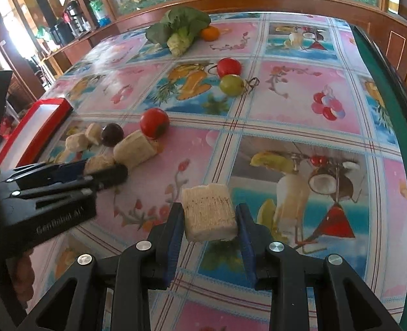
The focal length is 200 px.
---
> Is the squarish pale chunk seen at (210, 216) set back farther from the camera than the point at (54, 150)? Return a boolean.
False
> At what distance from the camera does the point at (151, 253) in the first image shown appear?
Approx. 7.2 cm
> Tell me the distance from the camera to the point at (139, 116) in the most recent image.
Approx. 23.6 cm
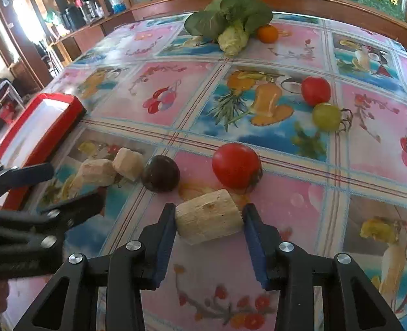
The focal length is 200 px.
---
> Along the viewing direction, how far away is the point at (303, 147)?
Approx. 14.9 cm
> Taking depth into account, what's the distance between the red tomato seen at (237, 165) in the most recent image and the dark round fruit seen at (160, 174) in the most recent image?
Approx. 5.3 cm
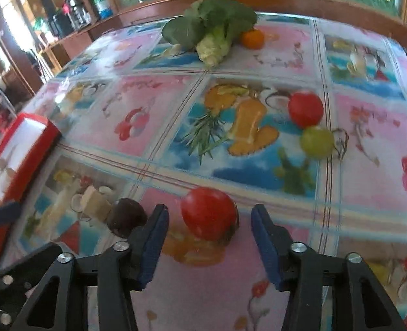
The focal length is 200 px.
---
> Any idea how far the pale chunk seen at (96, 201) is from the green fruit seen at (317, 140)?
Approx. 16.5 cm
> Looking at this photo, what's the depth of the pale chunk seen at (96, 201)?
Approx. 12.9 cm
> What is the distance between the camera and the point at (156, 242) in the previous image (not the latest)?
Approx. 8.0 cm
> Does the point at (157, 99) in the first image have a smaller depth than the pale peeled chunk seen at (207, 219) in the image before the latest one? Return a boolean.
False
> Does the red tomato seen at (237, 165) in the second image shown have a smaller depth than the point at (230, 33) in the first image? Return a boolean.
True
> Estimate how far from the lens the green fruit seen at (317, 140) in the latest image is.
Approx. 12.4 cm
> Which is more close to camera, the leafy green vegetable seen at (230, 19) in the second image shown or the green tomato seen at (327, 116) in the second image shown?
The green tomato
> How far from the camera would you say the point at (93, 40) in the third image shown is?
Approx. 105.4 cm
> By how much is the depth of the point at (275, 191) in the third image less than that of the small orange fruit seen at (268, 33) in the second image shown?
11.0 cm
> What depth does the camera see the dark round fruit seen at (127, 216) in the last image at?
Approx. 11.9 cm
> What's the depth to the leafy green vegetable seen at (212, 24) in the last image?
Approx. 20.5 cm
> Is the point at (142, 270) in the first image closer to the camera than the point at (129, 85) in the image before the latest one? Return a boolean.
True
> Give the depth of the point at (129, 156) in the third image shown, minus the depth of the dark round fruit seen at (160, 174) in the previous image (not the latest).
3.6 cm
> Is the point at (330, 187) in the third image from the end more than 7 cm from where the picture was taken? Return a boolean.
True
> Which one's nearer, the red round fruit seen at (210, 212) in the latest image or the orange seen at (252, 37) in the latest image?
The red round fruit
